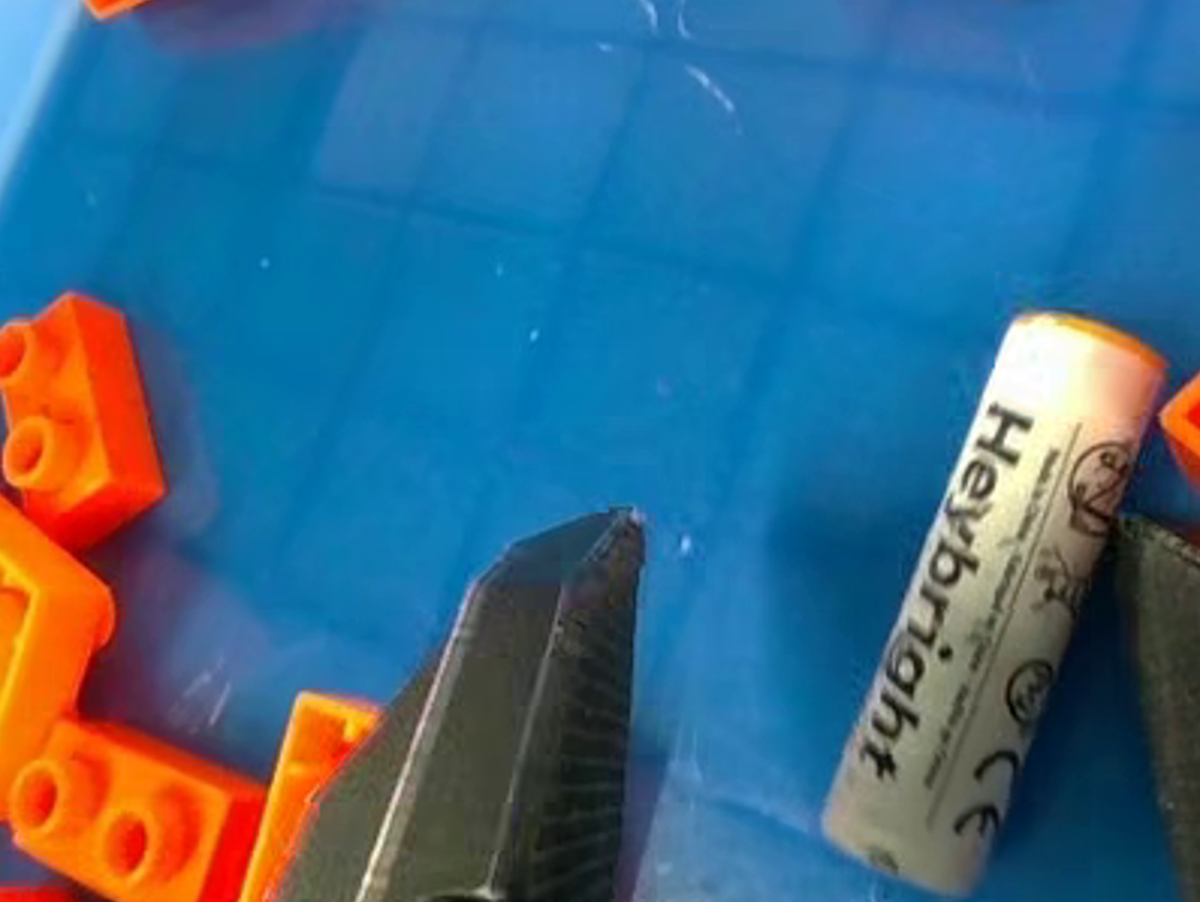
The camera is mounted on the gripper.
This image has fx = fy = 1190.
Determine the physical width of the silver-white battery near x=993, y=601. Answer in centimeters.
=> 1.4
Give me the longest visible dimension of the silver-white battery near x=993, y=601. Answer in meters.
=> 0.049
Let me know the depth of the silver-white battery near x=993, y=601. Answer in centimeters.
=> 9.9
